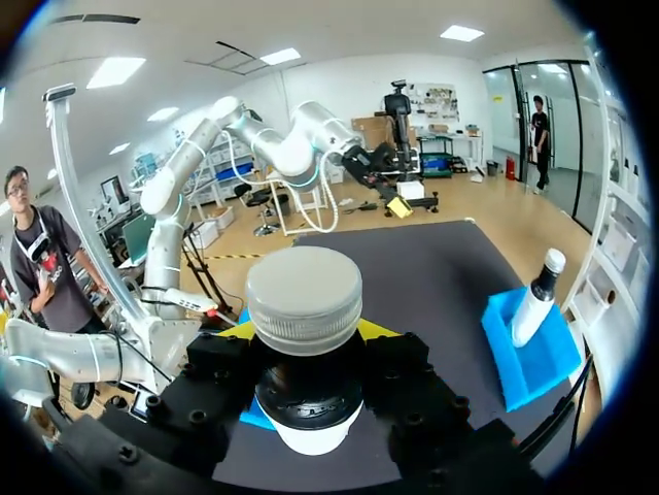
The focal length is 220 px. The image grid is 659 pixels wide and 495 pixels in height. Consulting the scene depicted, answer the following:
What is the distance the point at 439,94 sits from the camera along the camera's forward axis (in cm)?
309.9

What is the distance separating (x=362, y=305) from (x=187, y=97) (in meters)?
4.657

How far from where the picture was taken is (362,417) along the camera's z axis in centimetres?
25.4

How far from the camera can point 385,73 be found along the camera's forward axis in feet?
10.163

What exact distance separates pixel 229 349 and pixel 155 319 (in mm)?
531

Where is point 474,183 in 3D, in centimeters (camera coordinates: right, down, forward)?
(268.4, -99.1, 291.2)

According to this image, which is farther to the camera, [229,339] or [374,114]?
[374,114]

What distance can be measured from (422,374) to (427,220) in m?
2.517

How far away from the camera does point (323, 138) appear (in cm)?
46.6

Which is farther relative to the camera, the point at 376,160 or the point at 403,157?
the point at 403,157

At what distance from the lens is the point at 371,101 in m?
3.444

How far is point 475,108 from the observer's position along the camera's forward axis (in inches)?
118.99

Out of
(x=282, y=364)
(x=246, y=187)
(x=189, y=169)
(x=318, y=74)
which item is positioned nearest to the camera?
(x=282, y=364)

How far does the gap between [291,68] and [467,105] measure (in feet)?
12.064

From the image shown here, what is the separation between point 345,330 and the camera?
0.074 m

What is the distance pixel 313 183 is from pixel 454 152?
4.447m

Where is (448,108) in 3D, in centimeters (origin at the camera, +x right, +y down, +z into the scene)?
(266.9, -268.3, 321.1)

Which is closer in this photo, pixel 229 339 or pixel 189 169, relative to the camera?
pixel 229 339

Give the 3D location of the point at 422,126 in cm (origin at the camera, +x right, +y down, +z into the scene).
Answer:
(211.0, -228.7, 353.5)

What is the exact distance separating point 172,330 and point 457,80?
17.529ft

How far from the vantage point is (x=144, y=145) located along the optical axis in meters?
4.127

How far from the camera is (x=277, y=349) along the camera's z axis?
7.5cm

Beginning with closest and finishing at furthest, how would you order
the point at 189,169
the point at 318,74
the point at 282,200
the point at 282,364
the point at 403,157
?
the point at 282,364
the point at 189,169
the point at 403,157
the point at 282,200
the point at 318,74
